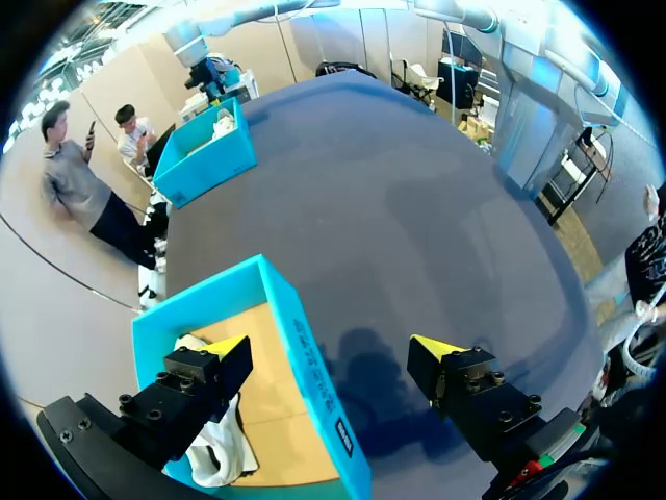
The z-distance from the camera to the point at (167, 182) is 48 cm.
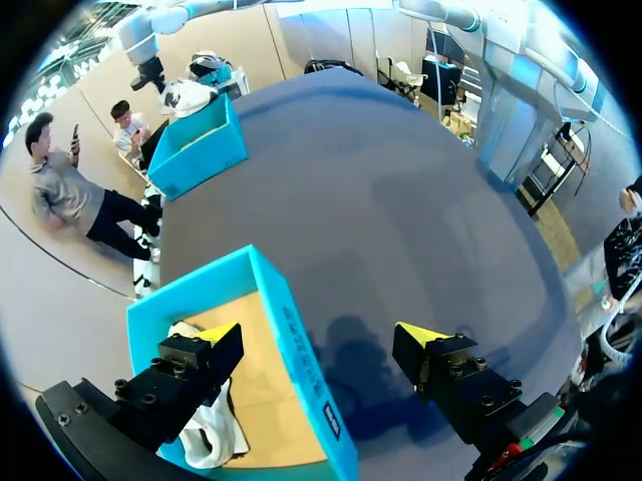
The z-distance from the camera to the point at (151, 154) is 128 cm.
